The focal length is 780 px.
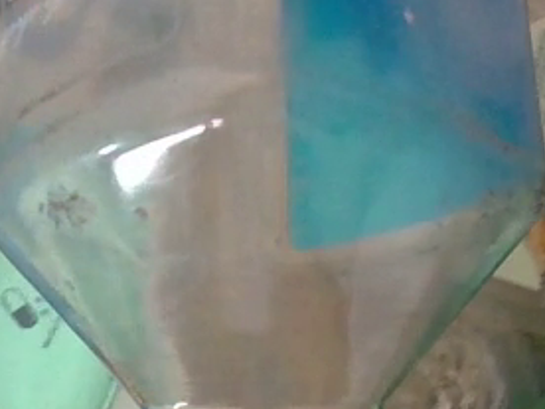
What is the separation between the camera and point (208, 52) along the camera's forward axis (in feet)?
0.244

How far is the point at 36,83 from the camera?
0.083 m

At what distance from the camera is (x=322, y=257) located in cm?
7.4

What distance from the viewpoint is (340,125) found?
74mm

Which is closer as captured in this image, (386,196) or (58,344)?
(386,196)

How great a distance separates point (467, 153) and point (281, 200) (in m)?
0.020

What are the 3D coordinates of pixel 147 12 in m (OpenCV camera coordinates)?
(-0.012, -0.018, 0.078)

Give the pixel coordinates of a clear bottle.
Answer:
[261,107]

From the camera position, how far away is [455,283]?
8.2 cm

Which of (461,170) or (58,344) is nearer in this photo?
(461,170)

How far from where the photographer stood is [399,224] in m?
0.077

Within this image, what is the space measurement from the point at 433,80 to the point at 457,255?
0.059 ft

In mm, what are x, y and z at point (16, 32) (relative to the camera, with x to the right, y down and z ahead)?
(-28, -19, 88)

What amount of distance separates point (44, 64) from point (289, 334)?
3.9cm

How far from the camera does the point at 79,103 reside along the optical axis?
0.078 metres

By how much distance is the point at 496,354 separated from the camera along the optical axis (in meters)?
0.223

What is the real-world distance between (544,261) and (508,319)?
0.77 inches
